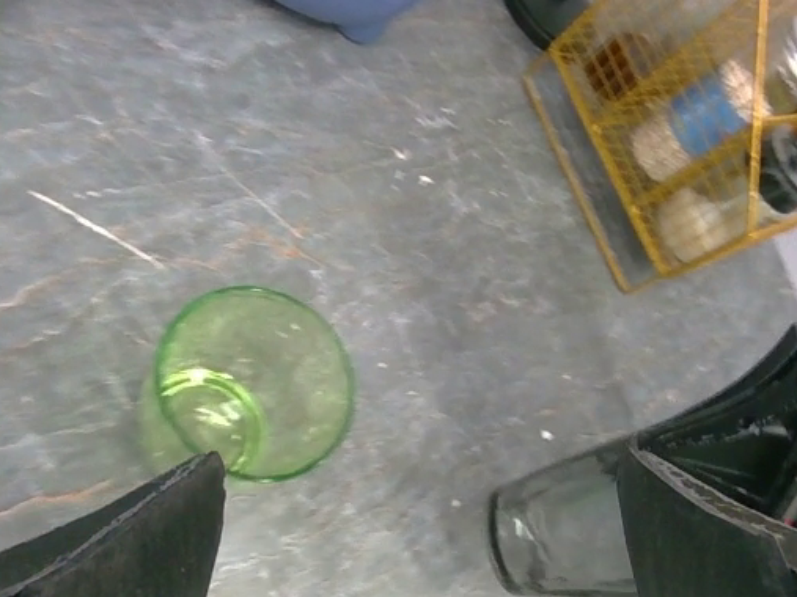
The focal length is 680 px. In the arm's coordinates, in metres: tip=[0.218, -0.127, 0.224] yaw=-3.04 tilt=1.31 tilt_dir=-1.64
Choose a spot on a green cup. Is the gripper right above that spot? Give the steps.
Green cup: pixel (250, 380)
Where the gripper would land: (177, 565)
Error right in the image ≈ 0.024 m
Error up in the image ≈ 0.098 m
Image right, in the arm's axes = (cos(yaw), sin(yaw)) = (cos(-3.04), sin(-3.04)) = (-0.995, -0.101)
Image up, in the arm's axes = (-sin(yaw), cos(yaw)) = (0.101, -0.995)
Move = error right × image right + error up × image up = 0.024 × (-0.995, -0.101) + 0.098 × (0.101, -0.995) = (-0.014, -0.100) m
Target = tip + move = (0.218, -0.127) + (-0.014, -0.100) = (0.204, -0.227) m
Distance to move = √((-0.014)² + (-0.100)²) = 0.101 m
Lined up (within 0.02 m)? 0.101 ≥ 0.02, so no
